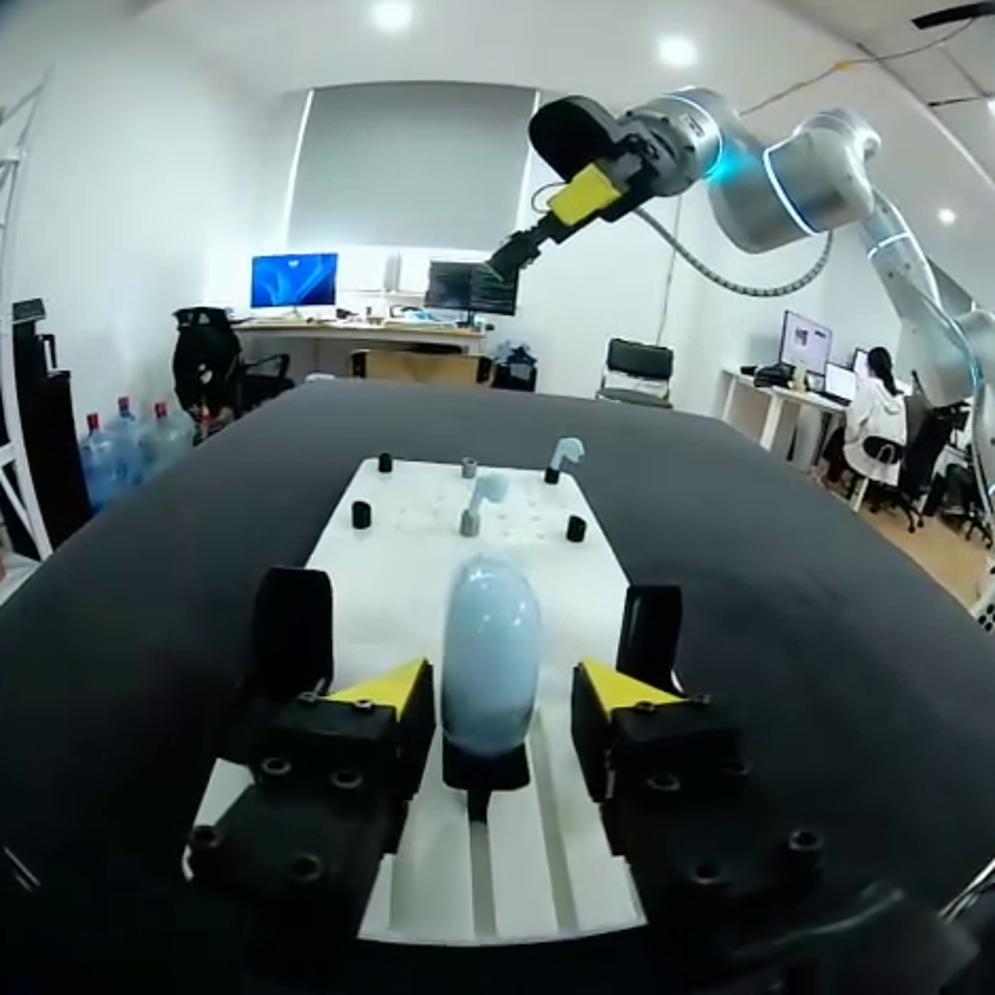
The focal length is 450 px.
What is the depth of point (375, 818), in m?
0.06
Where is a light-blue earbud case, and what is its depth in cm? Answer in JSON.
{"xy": [492, 653], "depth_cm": 8.9}
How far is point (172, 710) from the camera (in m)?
0.12
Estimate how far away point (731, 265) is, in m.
2.34
